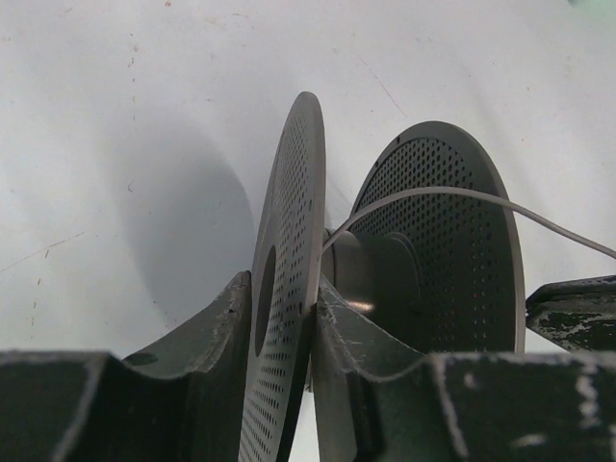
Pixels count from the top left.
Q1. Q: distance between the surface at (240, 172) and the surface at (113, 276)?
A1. The vector from the surface at (240, 172) to the surface at (113, 276) has a length of 12 cm.

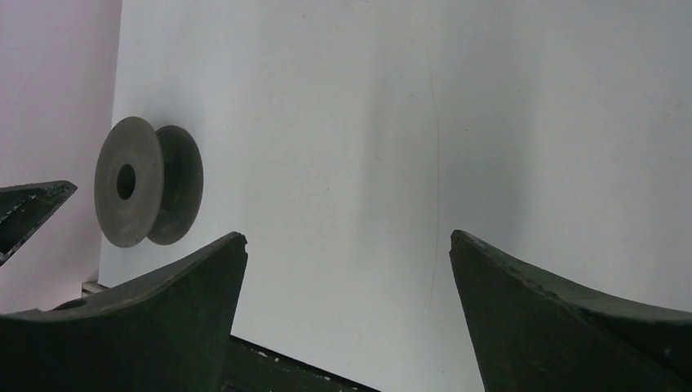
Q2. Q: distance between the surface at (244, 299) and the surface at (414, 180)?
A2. The vector from the surface at (244, 299) to the surface at (414, 180) has a length of 29 cm.

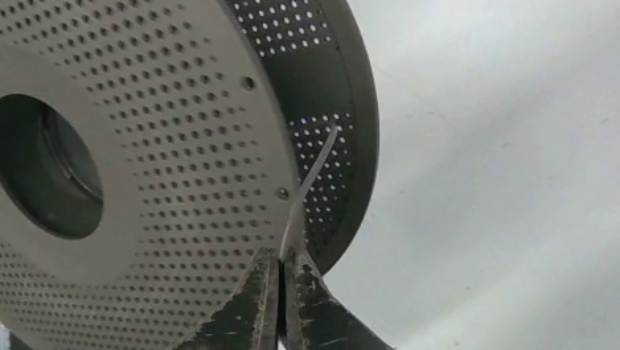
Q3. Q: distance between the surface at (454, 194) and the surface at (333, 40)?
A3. The vector from the surface at (454, 194) to the surface at (333, 40) has a length of 27 cm.

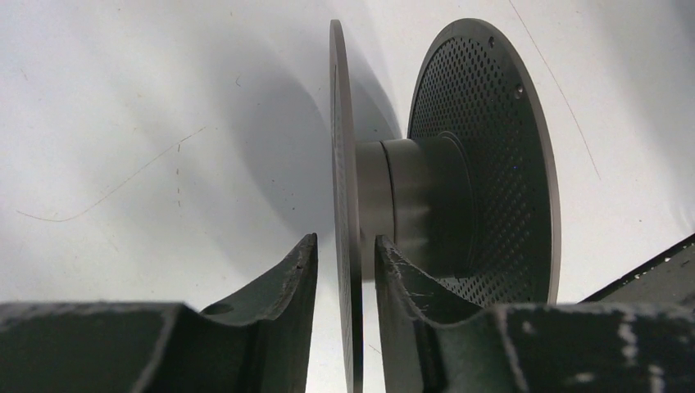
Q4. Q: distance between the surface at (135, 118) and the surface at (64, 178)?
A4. The vector from the surface at (135, 118) to the surface at (64, 178) has a length of 8 cm.

